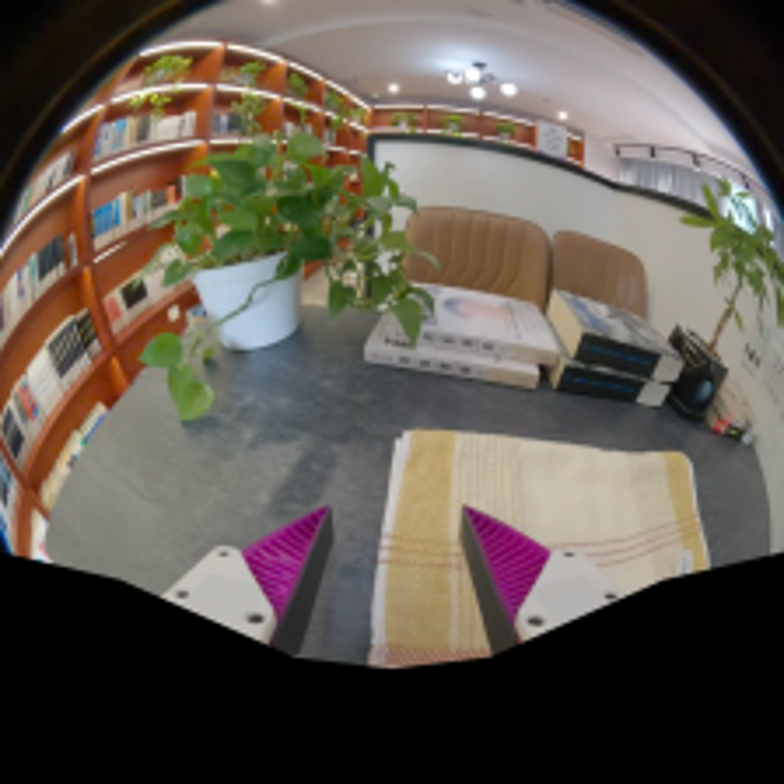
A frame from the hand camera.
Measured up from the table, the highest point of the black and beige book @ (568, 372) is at 3.7 cm.
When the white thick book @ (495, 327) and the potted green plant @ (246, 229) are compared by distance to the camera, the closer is the potted green plant.
